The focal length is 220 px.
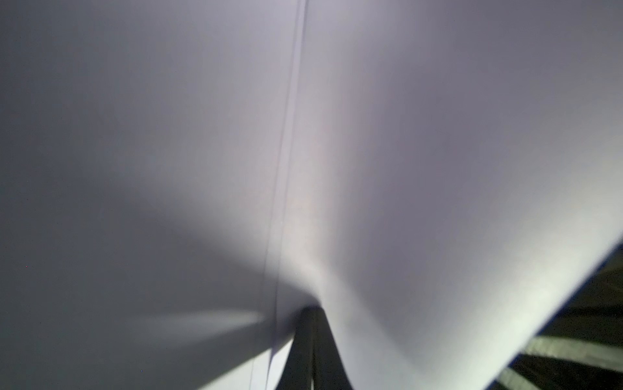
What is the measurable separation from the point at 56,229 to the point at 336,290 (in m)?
0.085

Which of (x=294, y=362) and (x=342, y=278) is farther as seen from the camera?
(x=342, y=278)

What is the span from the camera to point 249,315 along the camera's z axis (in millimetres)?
75

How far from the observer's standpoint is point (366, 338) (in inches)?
4.04

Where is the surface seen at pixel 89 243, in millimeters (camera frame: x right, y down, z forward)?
(-47, 10, 46)

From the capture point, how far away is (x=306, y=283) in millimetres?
85

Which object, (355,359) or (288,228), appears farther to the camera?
(355,359)

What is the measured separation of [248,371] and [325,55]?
10.3 cm

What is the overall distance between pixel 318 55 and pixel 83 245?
0.067 meters

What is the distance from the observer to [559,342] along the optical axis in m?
0.077

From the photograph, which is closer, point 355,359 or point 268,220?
point 268,220

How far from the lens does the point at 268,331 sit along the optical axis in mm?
82

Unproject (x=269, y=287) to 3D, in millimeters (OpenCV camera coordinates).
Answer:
(-14, 31, 76)

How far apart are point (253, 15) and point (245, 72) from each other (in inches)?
0.42

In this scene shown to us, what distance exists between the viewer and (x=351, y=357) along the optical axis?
104 mm

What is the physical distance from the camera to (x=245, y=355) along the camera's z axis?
0.079m

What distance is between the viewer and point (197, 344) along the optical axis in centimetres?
6.8
